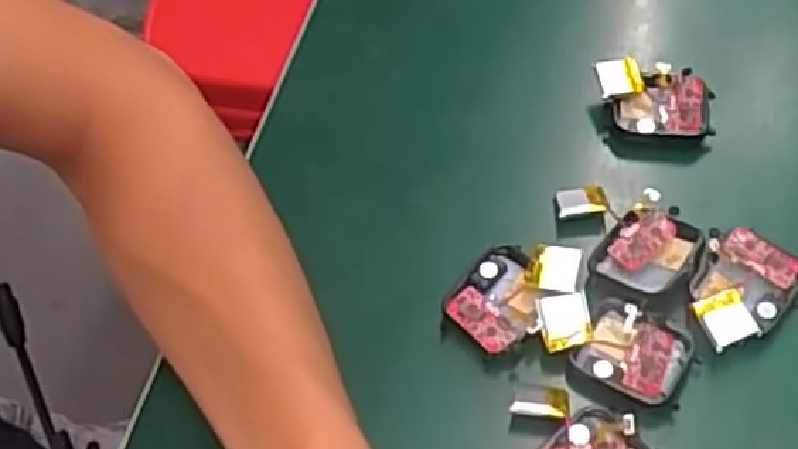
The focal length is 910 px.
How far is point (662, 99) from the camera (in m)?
0.409
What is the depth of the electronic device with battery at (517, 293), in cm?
36.4
